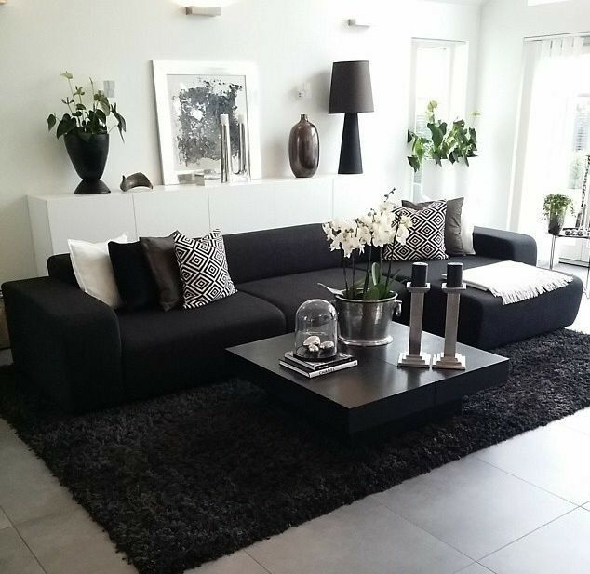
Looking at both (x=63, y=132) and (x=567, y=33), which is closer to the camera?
(x=63, y=132)

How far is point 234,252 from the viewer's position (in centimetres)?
431

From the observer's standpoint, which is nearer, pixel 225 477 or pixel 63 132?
pixel 225 477

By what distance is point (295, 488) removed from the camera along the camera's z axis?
256 centimetres

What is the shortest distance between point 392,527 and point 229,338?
149cm

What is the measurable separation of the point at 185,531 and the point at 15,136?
9.67 feet

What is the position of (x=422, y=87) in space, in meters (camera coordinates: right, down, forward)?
(1.19, -1.86, 6.31)

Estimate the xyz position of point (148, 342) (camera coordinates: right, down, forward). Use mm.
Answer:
(-714, 272, 3303)

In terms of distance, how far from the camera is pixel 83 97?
4418mm

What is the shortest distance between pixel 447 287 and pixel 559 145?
3.88 metres

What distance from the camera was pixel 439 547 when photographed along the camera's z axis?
2.24m

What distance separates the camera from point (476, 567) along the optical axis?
2135 mm

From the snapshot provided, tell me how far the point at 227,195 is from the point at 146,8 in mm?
1355

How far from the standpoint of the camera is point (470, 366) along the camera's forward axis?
2971 millimetres

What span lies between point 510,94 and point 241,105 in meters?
2.71

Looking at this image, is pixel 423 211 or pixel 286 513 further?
pixel 423 211

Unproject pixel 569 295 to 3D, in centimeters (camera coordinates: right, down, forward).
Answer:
(175, 5, 432)

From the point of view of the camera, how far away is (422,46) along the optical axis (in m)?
6.20

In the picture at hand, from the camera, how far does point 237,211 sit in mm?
4777

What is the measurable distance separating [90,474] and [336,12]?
4235 millimetres

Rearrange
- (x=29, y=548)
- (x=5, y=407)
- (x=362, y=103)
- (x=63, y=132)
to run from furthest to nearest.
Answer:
(x=362, y=103) > (x=63, y=132) > (x=5, y=407) > (x=29, y=548)

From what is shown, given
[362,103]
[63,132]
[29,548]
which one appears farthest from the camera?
[362,103]

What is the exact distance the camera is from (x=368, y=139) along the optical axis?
5.89 metres
